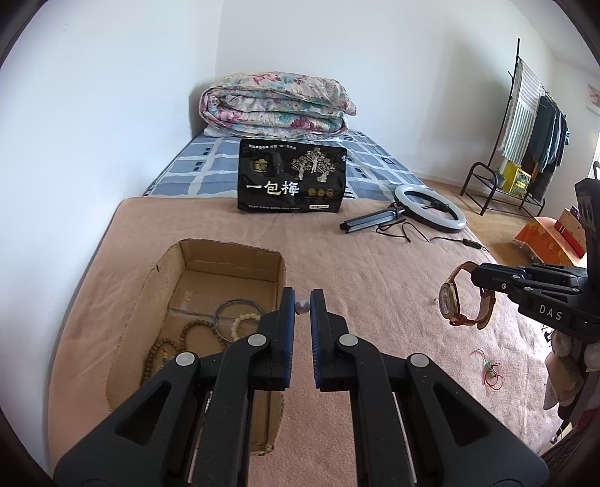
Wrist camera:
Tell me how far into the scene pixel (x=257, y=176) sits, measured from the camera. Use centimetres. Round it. ~46 centimeters
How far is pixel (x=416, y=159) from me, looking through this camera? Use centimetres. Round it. ~173 centimeters
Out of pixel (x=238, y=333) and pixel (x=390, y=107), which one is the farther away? Pixel (x=390, y=107)
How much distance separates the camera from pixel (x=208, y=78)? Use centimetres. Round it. ~102 centimeters
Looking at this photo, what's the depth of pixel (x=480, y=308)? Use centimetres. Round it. ~16 centimeters
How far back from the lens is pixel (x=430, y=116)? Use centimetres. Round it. ~149 centimeters
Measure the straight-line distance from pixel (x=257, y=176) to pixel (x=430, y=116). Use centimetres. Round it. ~176 centimeters
